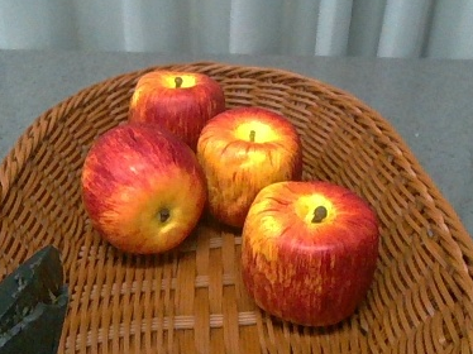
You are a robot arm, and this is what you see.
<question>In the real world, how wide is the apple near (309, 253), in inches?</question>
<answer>Roughly 2.6 inches.</answer>
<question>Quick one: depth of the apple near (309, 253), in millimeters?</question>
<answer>About 229 millimeters.</answer>
